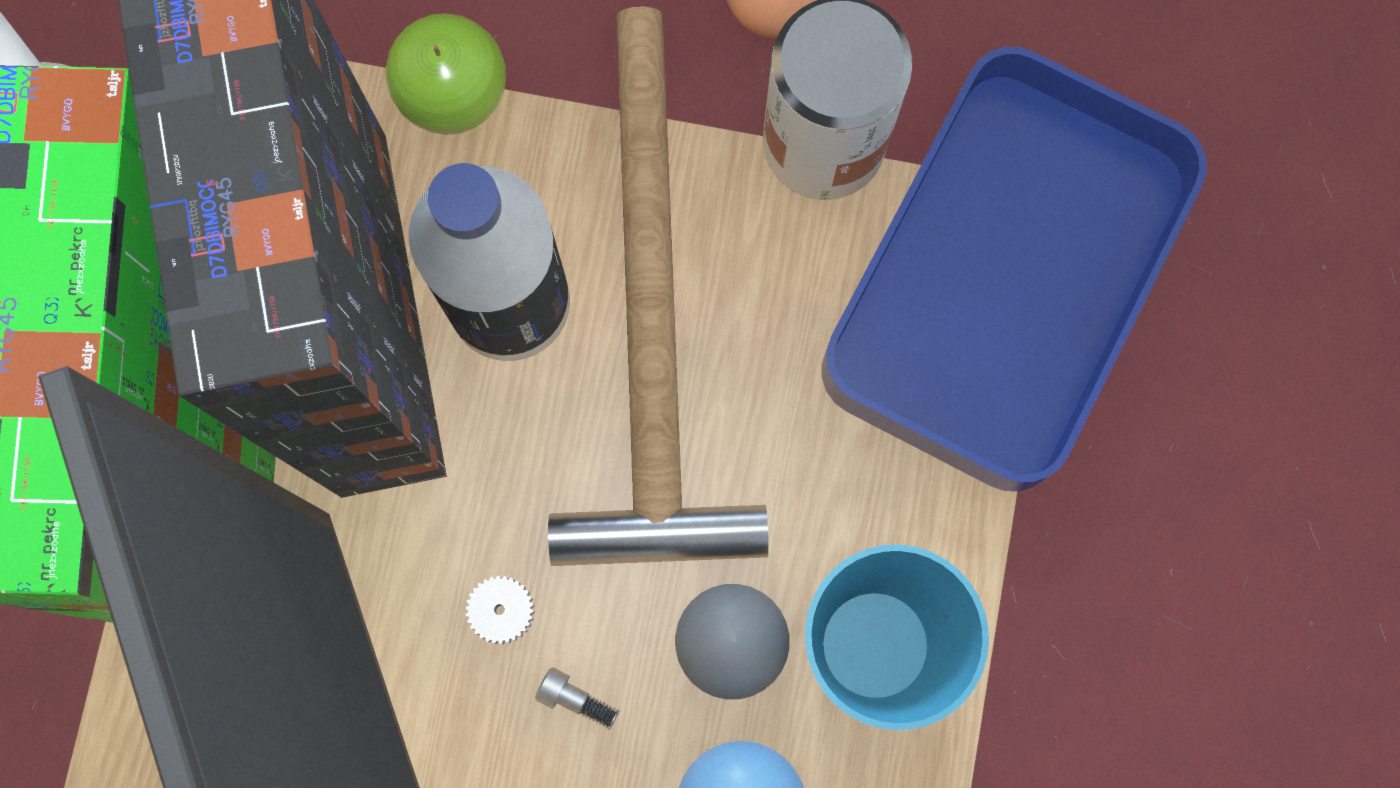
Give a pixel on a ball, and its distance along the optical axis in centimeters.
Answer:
[732,641], 83.6 centimeters

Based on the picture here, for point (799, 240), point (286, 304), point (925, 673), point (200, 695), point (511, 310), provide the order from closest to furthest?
1. point (200, 695)
2. point (286, 304)
3. point (511, 310)
4. point (925, 673)
5. point (799, 240)

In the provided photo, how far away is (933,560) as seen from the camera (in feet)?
2.62

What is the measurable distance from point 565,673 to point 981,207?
328 mm

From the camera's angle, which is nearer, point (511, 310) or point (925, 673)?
point (511, 310)

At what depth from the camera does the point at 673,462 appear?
888 mm

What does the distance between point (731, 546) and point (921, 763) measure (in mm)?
146

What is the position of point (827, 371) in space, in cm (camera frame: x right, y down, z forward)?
(6.5, -1.1, 88.8)

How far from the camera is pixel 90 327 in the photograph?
0.64 metres

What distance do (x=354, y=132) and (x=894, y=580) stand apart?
336 mm

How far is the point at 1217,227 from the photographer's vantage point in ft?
3.06

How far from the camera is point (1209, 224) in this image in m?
0.93

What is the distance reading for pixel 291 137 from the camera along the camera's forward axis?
636 mm

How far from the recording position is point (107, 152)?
2.151 ft

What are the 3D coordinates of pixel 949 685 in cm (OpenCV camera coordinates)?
(11.7, 13.6, 81.8)

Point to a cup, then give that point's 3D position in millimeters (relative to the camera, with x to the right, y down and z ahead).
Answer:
(896,637), at (100, 124, 889)

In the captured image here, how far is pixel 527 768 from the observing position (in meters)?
0.88

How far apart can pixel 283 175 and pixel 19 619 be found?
0.38m

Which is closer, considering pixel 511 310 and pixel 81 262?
pixel 81 262
